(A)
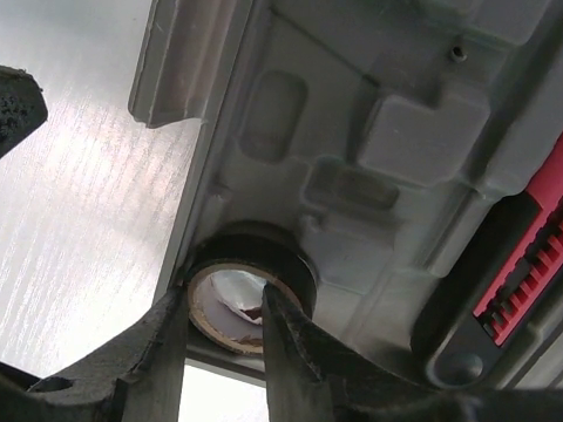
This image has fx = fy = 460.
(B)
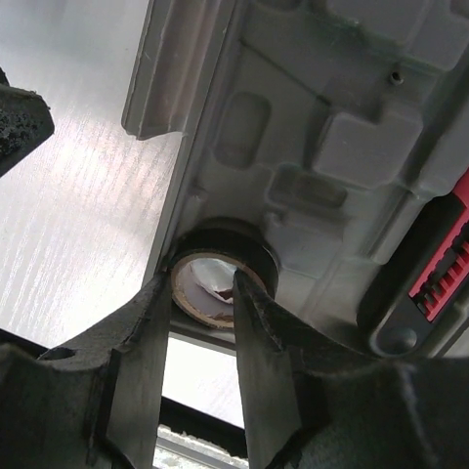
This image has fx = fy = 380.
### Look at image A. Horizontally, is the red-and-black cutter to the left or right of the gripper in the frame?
Right

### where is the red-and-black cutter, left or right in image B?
Right

